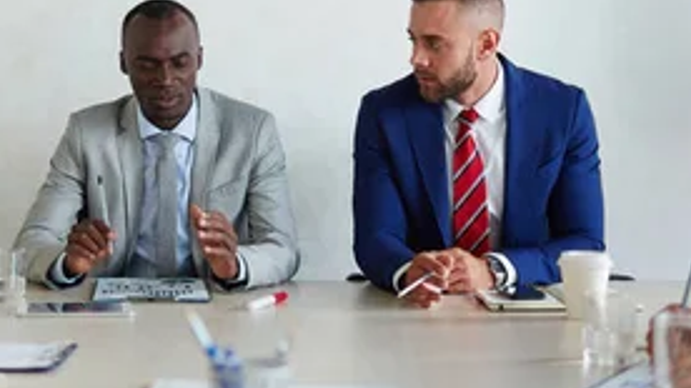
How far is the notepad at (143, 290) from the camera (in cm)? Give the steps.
Opposite edges: (91, 289), (209, 290)
Actual span parallel to the image plane ≈ 24.4 cm
Apparent span = sqrt((209 - 91)^2 + (290 - 289)^2) = 118 px
Focal length ≈ 1420 px
Distance = focal length * actual span / apparent span = 1420 * 24.4 / 118 = 293.6 cm
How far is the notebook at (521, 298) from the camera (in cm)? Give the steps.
Opposite edges: (477, 299), (562, 299)
Actual span parallel to the image plane ≈ 16.7 cm
Apparent span = 562 - 477 = 85 px
Distance = focal length * actual span / apparent span = 1420 * 16.7 / 85 = 279.0 cm
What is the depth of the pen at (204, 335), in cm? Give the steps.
Opposite edges: (188, 310), (214, 360)
Actual span parallel to the image plane ≈ 6.2 cm
Apparent span = sqrt((214 - 188)^2 + (360 - 310)^2) = 56 px
Distance = focal length * actual span / apparent span = 1420 * 6.2 / 56 = 157.2 cm
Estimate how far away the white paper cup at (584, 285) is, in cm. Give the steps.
Opposite edges: (584, 250), (584, 320)
Actual span parallel to the image plane ≈ 12.8 cm
Apparent span = 320 - 250 = 70 px
Distance = focal length * actual span / apparent span = 1420 * 12.8 / 70 = 259.7 cm
